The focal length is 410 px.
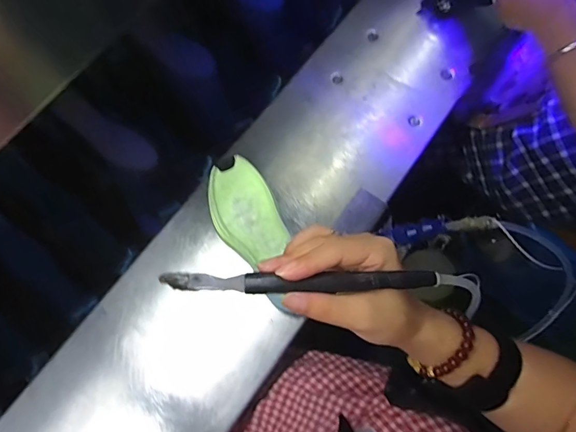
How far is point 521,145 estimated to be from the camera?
0.761 m

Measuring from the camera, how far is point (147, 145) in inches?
26.34

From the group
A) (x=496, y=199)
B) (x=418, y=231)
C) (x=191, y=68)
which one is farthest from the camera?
(x=496, y=199)

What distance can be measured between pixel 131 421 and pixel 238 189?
0.331 m

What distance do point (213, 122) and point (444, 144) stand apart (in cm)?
58.7

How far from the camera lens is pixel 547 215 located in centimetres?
79.4

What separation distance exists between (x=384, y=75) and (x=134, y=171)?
445 mm

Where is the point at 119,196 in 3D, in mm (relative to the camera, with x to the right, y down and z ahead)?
(-279, -33, 665)

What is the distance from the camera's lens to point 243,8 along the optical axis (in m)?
0.773

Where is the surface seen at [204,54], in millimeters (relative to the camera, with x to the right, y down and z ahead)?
(-151, -289, 733)

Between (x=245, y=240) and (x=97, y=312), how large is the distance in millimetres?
223

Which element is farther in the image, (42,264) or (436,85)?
(436,85)

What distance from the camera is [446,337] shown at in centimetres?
30.4

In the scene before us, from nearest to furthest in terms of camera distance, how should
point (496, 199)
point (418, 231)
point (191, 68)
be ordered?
1. point (418, 231)
2. point (191, 68)
3. point (496, 199)

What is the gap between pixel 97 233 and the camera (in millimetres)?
650

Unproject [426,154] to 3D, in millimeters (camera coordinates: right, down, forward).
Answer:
(341, -152, 1044)

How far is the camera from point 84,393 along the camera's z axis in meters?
0.514

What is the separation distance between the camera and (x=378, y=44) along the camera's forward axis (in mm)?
719

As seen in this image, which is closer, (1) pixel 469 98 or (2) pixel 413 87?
(2) pixel 413 87

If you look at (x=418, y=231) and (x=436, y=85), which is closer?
(x=418, y=231)

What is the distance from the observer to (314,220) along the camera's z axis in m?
0.596

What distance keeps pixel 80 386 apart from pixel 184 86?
48.7 centimetres
